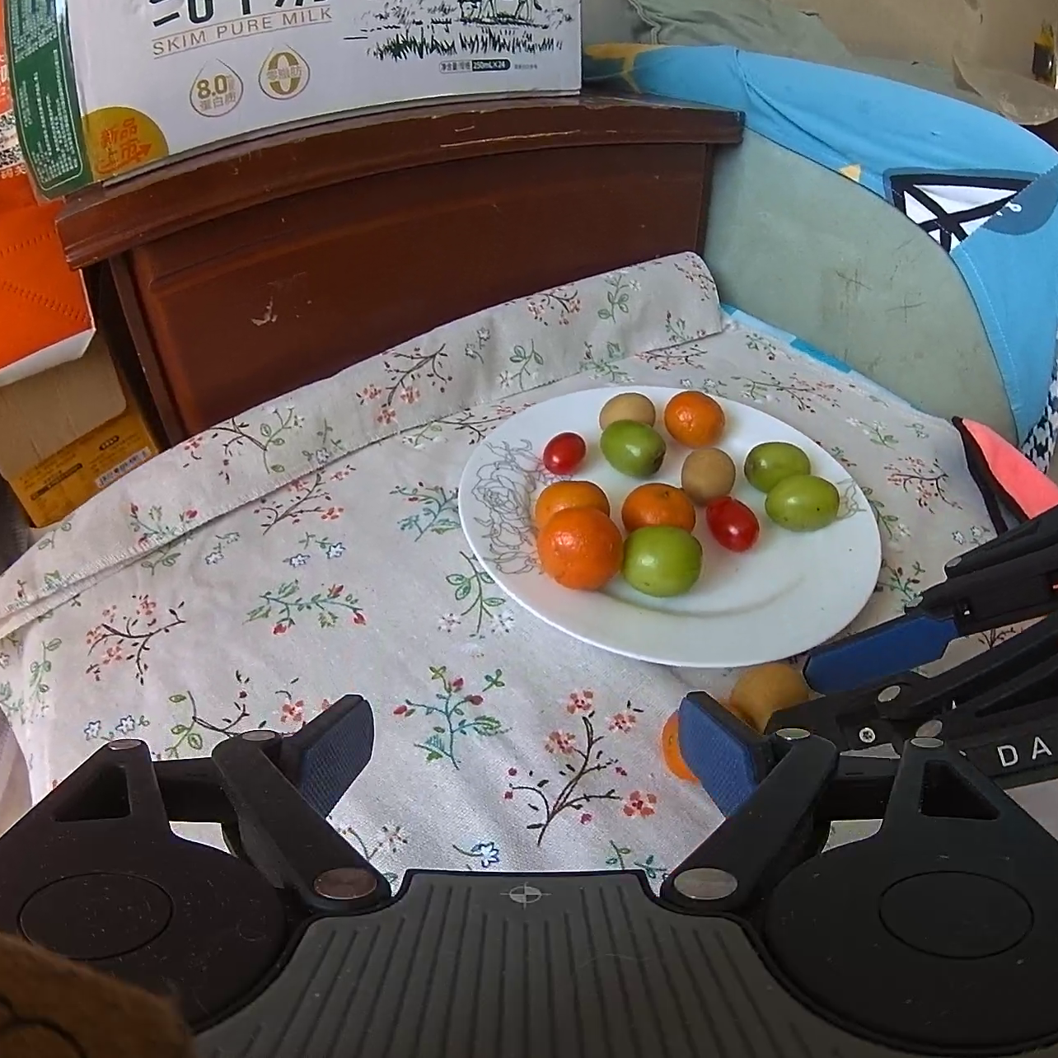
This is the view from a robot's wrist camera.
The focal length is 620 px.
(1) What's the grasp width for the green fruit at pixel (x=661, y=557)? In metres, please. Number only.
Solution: 0.031
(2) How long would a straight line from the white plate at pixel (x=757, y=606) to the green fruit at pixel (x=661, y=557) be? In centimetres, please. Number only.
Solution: 5.1
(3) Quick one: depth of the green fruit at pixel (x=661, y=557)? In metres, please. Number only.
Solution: 0.231
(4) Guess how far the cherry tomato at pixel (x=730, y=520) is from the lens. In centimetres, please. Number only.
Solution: 26.1
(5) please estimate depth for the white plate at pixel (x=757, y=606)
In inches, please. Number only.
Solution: 9.6
